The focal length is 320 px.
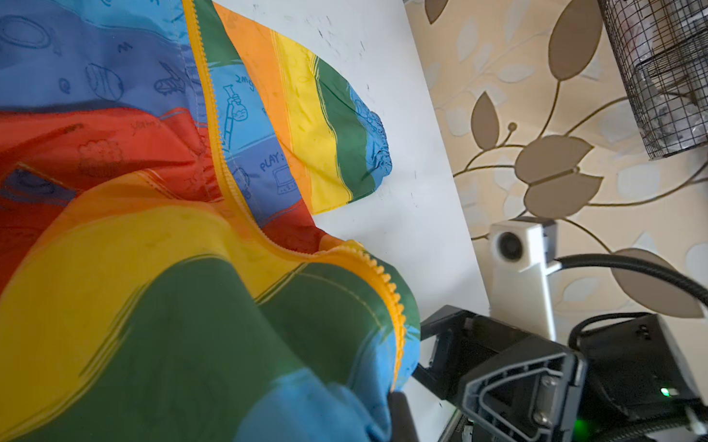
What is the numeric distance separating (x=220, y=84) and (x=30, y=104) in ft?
0.372

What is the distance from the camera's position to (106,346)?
92 millimetres

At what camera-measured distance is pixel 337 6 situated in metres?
0.457

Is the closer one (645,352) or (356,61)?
(645,352)

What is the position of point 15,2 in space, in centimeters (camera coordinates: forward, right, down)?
(16.0, -14.8, -9.0)

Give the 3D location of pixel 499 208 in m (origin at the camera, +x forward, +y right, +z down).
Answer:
(0.660, 0.312, -0.024)

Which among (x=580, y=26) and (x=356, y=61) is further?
(x=580, y=26)

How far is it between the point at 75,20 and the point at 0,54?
0.137ft

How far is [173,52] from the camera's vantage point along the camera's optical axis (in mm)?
219

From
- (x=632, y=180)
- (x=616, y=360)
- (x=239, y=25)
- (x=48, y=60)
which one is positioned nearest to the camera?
(x=48, y=60)

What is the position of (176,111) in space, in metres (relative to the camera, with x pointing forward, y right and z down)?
(0.200, -0.101, -0.059)

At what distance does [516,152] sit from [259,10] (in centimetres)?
52.1

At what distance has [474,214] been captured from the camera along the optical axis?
695mm

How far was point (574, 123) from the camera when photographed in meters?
0.564

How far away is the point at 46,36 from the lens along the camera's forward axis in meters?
0.165

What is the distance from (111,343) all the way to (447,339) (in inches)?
8.42

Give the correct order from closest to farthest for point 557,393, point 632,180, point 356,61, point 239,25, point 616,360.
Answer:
point 557,393 < point 616,360 < point 239,25 < point 356,61 < point 632,180

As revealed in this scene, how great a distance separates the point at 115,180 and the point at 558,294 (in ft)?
2.303

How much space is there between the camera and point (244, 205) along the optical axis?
0.806ft

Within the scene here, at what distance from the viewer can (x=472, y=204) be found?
695 millimetres

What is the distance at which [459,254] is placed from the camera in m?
0.565

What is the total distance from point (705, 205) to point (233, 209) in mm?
683

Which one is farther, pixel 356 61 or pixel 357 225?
pixel 356 61
